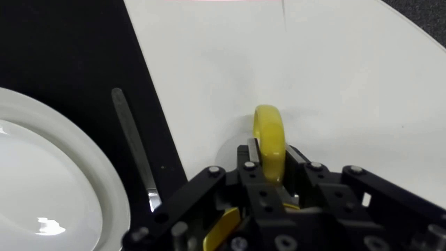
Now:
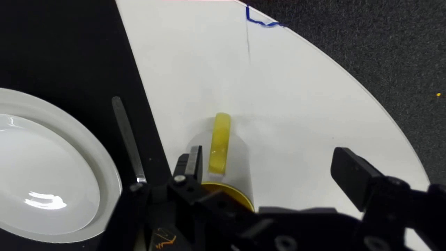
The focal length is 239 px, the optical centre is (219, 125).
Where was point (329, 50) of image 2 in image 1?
hidden
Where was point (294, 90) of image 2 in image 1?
[350, 63]
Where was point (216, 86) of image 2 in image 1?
[242, 66]
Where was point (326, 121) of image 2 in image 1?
[395, 105]
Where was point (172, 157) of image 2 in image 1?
[191, 165]
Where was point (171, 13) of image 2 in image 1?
out of view
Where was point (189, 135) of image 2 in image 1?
[210, 134]
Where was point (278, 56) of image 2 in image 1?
[326, 18]
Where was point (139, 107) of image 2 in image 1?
[146, 101]
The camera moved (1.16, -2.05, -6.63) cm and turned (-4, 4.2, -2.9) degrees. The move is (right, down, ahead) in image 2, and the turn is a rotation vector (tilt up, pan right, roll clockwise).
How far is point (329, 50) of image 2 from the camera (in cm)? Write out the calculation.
Match in image 1: hidden, so can't triangulate
Estimated depth ≈ 95.0 cm
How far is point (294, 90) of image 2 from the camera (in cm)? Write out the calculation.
Match in image 1: (350, 63)
Lens distortion: small
Corrected for the turn = (350, 63) rotated by (4, -4.2, 2.9) degrees = (334, 54)
Parallax in x = 334 − 294 = 40 px
Pixels from centre = 334 − 219 = 115 px
Depth = (focal length × move right − pixels from centre × move ahead) / parallax = (239 × 1.16 − 115 × (-6.63)) / 40 = (277.24 − (-762.45)) / 40 = 1039.69 / 40 = 26.0 cm
